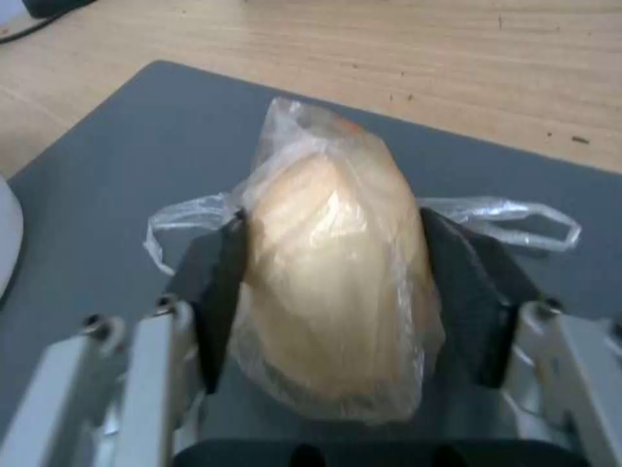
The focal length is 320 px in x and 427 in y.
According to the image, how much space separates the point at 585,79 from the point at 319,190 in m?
0.184

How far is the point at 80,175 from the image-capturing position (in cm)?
22.5

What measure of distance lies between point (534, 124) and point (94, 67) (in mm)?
394

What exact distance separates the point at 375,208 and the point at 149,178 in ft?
0.542

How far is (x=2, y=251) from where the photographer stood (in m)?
0.181

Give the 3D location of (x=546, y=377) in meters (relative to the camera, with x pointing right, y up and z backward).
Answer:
(0.055, -0.026, -0.073)

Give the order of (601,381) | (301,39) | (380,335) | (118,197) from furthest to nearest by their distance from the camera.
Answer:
(301,39)
(118,197)
(380,335)
(601,381)

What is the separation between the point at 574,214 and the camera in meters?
0.136

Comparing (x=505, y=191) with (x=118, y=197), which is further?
(x=118, y=197)

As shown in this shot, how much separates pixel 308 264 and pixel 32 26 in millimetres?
571

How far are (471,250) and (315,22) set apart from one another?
245mm

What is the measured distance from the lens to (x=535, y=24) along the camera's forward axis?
0.220 m

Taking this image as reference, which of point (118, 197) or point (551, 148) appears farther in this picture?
point (118, 197)

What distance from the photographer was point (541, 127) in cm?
16.9

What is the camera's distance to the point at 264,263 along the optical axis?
0.109 m

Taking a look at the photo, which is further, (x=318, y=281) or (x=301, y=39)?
(x=301, y=39)

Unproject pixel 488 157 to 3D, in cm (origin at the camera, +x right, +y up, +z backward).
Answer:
(9.1, 2.9, -16.2)

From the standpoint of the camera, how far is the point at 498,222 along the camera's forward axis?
0.142 meters

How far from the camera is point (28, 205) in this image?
0.712 feet

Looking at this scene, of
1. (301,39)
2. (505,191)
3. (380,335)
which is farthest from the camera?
(301,39)

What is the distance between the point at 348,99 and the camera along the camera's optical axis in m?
0.213

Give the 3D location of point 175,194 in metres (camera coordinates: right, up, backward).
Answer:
(-0.084, 0.017, -0.192)

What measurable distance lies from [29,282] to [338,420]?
0.186 meters
